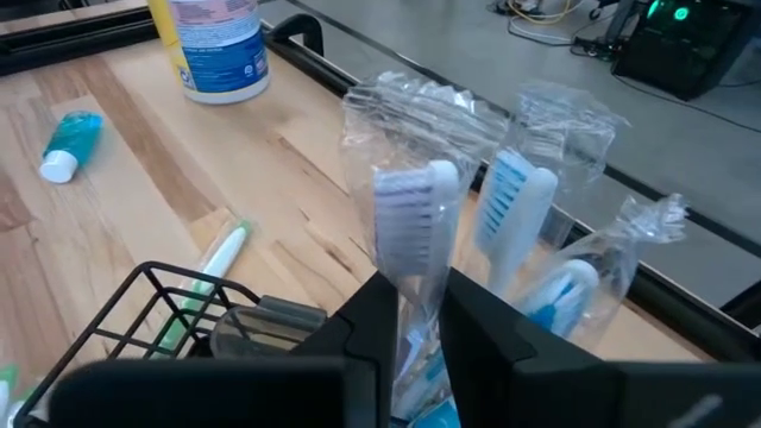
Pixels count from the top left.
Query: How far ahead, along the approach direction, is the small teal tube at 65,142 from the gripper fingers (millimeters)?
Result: Roughly 273 mm ahead of the tips.
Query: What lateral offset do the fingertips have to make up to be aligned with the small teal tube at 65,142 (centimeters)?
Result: My estimate is 31.4 cm to the left.
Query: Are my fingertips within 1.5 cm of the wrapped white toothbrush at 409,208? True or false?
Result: False.
